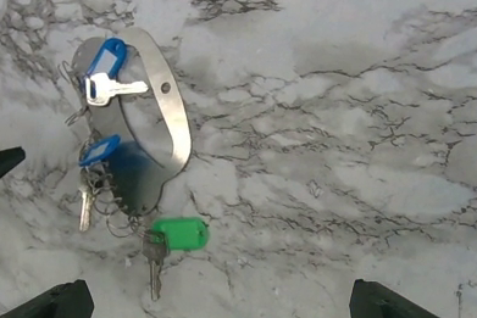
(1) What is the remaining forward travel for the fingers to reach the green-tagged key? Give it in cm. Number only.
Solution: 13.5
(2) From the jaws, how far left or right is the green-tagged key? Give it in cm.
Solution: left: 2.7
